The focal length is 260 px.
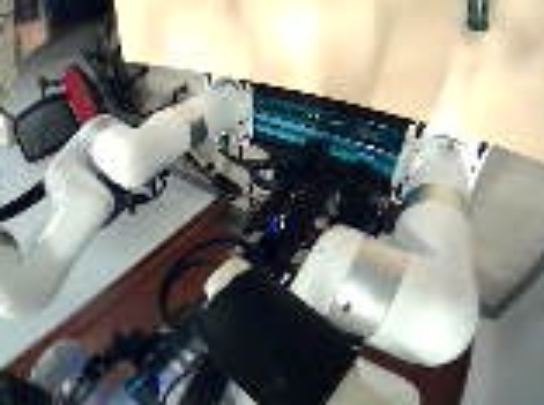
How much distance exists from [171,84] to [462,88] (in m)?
1.771

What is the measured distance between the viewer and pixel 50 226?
31.4cm

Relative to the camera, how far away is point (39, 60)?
1.622 metres

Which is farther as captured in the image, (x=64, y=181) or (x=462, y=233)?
(x=64, y=181)

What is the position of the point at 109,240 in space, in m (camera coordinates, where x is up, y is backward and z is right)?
(-0.278, -1.497, -1.018)

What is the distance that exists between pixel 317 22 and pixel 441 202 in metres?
0.302

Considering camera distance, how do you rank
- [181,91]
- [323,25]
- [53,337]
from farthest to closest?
1. [181,91]
2. [53,337]
3. [323,25]

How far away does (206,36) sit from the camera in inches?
17.35

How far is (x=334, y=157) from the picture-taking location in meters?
0.518

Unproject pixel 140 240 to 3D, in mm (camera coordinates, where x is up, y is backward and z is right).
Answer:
(-264, -1551, -820)

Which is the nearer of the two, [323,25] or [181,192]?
[323,25]

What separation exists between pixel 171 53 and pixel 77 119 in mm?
1782

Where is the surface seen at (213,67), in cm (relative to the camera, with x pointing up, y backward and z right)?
(27.4, -48.0, -12.1)

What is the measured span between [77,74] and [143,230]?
1.156 metres

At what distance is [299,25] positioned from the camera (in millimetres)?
344

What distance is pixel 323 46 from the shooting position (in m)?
0.347

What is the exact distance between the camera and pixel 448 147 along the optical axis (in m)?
0.358

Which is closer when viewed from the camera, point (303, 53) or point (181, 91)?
point (303, 53)

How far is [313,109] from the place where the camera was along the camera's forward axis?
18.70 inches

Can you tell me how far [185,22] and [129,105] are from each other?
200.5 centimetres

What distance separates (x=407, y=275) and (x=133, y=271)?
1521 millimetres

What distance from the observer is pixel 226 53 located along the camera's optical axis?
44.3 centimetres

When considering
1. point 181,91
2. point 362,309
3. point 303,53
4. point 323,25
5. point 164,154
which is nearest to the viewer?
point 362,309
